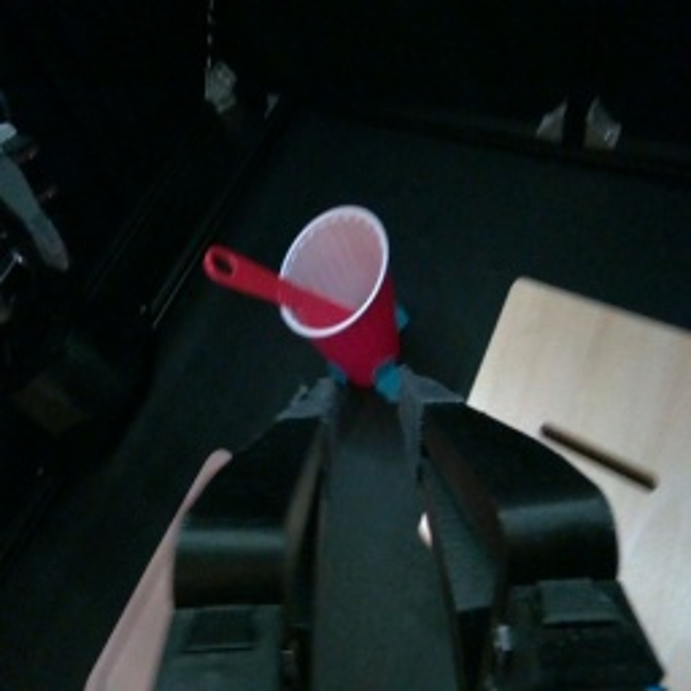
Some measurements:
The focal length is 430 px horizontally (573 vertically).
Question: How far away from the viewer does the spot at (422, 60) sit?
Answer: 481 millimetres

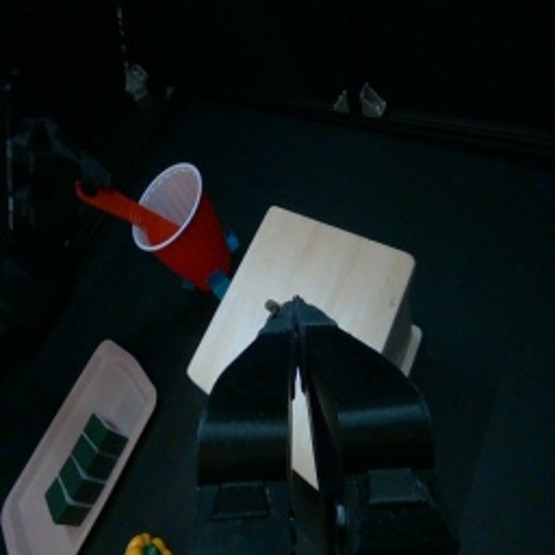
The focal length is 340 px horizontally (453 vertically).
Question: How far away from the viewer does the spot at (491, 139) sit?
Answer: 388 millimetres

